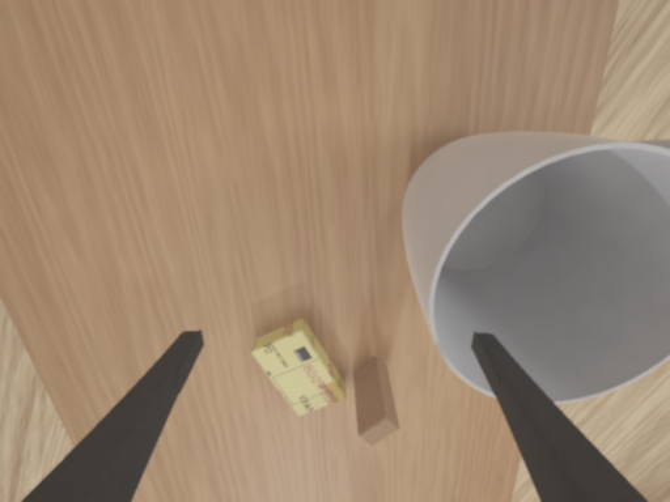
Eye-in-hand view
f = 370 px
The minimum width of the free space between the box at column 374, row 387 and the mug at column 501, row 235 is 70 millimetres.
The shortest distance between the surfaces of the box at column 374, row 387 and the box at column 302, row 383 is 10 millimetres.
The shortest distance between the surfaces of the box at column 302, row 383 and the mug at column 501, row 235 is 82 millimetres.
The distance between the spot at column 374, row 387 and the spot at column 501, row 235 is 121 millimetres.
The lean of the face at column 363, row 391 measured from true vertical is 0°.
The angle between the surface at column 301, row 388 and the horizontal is 0°.
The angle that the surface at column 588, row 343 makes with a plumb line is 2°.
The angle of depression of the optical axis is 66°.
